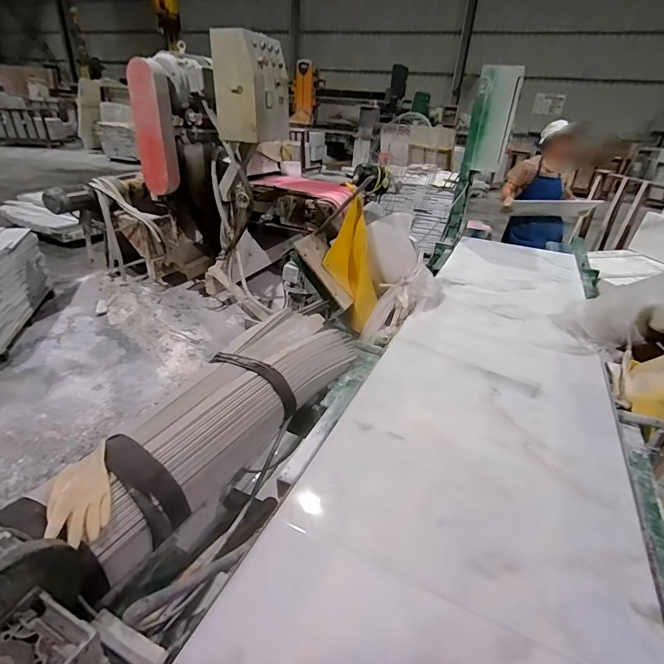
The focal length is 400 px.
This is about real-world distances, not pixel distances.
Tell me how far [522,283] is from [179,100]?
2199 mm

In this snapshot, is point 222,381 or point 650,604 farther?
point 222,381

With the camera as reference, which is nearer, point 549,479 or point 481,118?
point 549,479

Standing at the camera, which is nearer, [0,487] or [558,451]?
[558,451]

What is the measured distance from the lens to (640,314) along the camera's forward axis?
3.922 feet

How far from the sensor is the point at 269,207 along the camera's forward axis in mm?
2828

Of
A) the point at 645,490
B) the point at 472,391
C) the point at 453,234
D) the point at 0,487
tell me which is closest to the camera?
the point at 645,490

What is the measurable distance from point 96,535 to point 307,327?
787mm

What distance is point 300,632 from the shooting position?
555 mm

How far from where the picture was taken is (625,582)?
64.6 centimetres

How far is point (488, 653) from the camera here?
544 mm

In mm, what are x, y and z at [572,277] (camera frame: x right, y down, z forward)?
(1078, -246, 1803)

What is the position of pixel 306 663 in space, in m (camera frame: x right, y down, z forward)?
(-0.033, 0.436, 0.528)

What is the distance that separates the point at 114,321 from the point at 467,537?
256.5cm

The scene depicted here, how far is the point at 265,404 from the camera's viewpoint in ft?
3.429

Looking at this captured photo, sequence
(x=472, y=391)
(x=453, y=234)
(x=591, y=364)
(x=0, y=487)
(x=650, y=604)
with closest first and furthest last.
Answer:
(x=650, y=604)
(x=472, y=391)
(x=591, y=364)
(x=0, y=487)
(x=453, y=234)

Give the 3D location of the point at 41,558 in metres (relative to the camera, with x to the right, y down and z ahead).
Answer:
(-0.391, 0.305, 0.541)

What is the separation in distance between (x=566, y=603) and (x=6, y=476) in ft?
6.359

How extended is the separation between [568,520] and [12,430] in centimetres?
214.0

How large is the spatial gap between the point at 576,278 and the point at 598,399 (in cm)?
95.8

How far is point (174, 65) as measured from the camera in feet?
7.490

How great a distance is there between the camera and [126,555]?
2.590 feet

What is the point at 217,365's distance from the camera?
1.164 m
